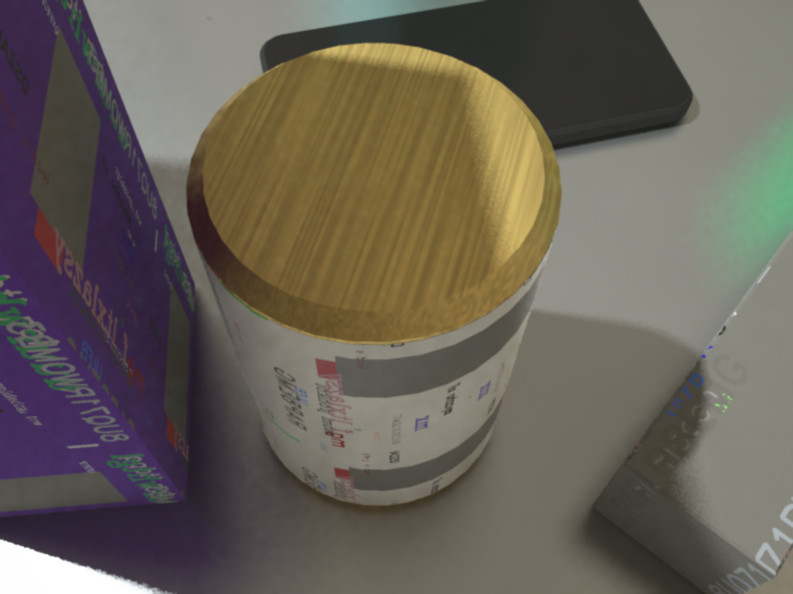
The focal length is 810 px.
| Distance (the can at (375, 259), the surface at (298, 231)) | 15 mm |
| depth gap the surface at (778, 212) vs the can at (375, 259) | 143 mm |
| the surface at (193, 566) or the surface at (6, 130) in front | the surface at (6, 130) |
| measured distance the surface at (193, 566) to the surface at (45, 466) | 52 mm |
